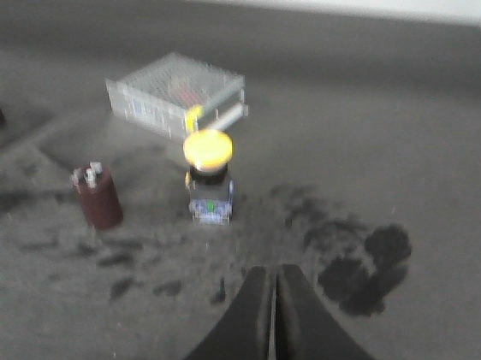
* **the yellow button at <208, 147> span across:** 38 mm
